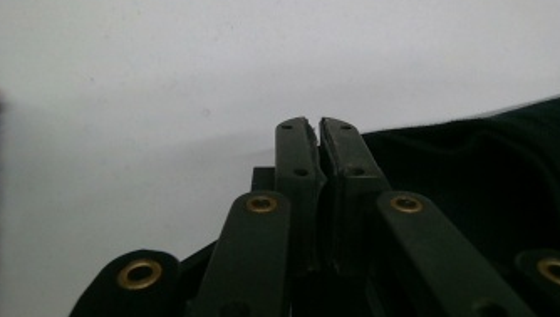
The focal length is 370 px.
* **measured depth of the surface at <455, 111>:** 17 centimeters.
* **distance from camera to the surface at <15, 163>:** 13 centimeters.
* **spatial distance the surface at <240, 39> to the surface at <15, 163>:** 10 centimeters.
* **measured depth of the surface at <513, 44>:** 19 centimeters.
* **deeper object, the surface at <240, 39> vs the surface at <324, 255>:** The surface at <240, 39>.
